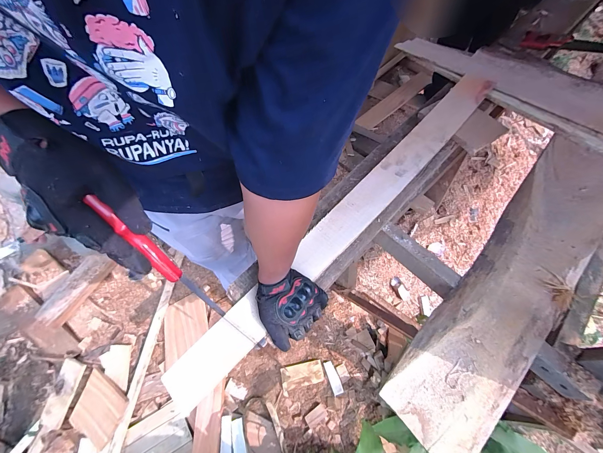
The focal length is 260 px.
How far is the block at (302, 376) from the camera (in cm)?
103.9
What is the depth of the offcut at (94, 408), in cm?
105.0
